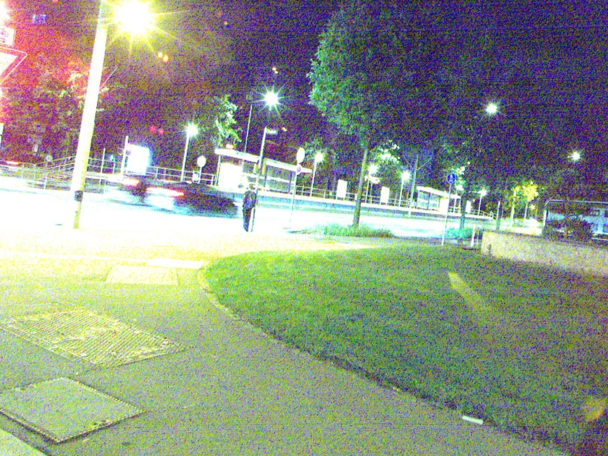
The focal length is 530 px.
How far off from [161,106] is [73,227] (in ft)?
176

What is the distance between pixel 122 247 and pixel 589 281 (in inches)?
337

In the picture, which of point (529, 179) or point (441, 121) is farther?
point (529, 179)

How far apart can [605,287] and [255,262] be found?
18.7ft

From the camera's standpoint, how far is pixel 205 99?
5628cm

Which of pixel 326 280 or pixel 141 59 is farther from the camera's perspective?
pixel 141 59

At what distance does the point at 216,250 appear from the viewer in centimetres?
1199

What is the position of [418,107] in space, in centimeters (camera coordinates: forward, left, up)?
(2264, -499, 502)

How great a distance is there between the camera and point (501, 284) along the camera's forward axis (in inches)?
255

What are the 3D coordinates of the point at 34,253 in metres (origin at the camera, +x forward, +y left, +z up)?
(9.46, 4.52, -0.41)

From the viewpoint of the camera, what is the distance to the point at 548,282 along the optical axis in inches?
257

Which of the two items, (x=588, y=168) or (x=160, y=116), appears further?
(x=160, y=116)

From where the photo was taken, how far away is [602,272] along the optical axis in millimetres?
7295

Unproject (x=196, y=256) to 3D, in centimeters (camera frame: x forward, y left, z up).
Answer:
(1061, 207, -53)

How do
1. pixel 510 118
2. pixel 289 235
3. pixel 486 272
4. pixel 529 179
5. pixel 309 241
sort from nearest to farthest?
pixel 486 272 → pixel 309 241 → pixel 289 235 → pixel 510 118 → pixel 529 179

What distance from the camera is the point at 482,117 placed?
32.5 metres

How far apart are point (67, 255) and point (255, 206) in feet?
35.0

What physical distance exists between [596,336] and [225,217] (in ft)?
72.7

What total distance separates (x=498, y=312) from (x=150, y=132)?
213 ft

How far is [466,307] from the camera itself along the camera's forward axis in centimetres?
590

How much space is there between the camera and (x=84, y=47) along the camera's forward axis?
48.4 metres

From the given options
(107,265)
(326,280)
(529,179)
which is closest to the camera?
(326,280)

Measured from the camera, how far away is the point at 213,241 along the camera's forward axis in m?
14.1
